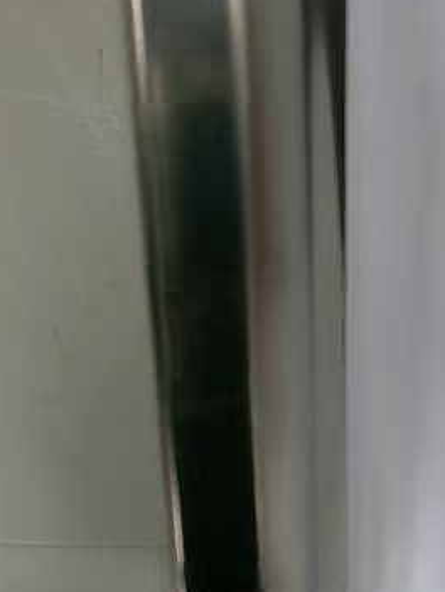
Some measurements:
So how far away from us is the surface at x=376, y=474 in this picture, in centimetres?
approximately 10.3 centimetres
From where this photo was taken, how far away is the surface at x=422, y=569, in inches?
approximately 4.2 inches
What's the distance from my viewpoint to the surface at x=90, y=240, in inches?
approximately 4.1 inches
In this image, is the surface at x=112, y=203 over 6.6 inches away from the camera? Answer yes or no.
no
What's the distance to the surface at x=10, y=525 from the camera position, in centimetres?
approximately 12.0 centimetres
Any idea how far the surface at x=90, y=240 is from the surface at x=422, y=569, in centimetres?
approximately 7.6 centimetres
